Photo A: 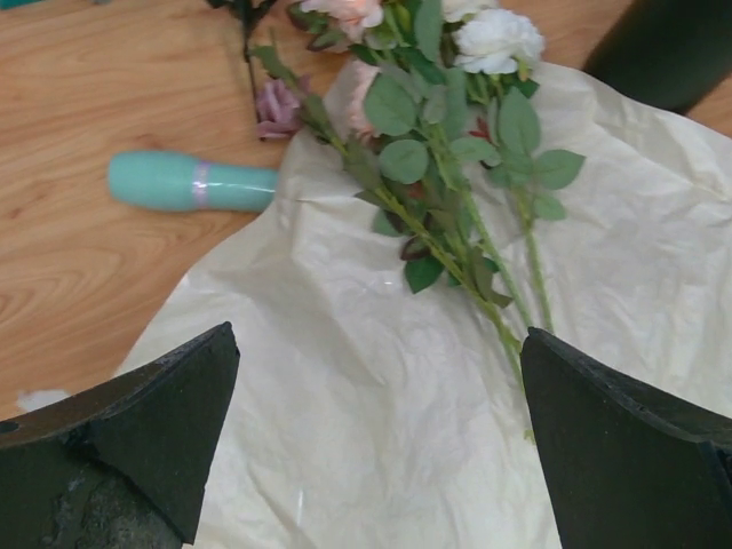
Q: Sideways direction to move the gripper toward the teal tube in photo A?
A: Left
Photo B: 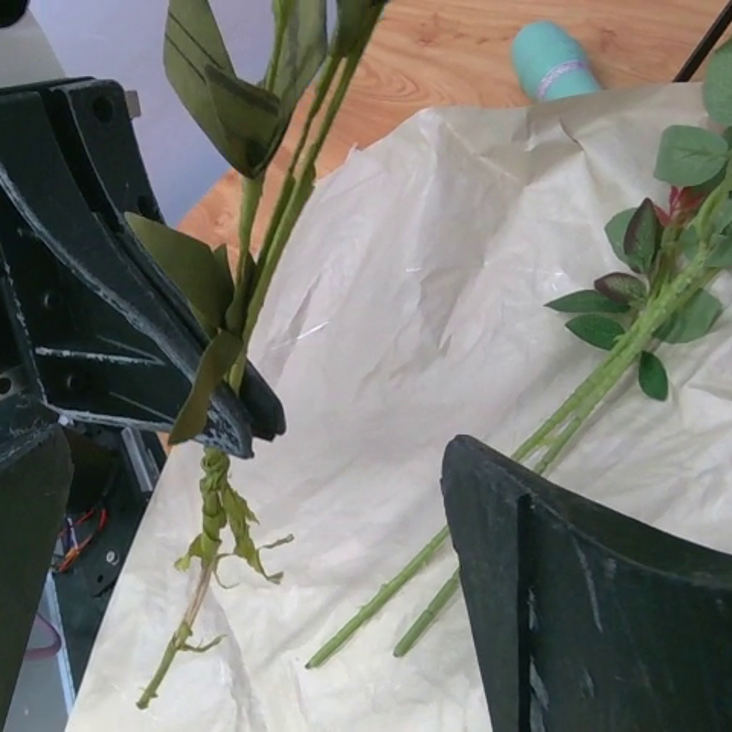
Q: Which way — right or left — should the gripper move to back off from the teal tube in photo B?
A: Left
